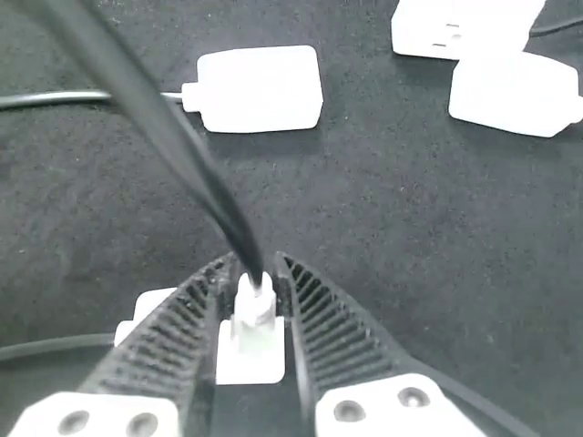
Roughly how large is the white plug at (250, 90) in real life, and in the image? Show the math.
Real span ≈ 5.6 cm
Edges: (182, 95), (321, 85)
Apparent span = √((321 − 182)² + (95 − 85)²) = 139 px
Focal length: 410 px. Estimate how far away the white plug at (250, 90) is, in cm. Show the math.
Depth = focal length × real span / apparent span = 410 × 5.6 / 139 = 16.5 cm
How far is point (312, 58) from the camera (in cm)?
16.7
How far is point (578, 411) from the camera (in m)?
0.158
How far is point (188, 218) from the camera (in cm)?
16.5
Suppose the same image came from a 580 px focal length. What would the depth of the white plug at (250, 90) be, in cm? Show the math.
Depth = focal length × real span / apparent span = 580 × 5.6 / 139 = 23.4 cm
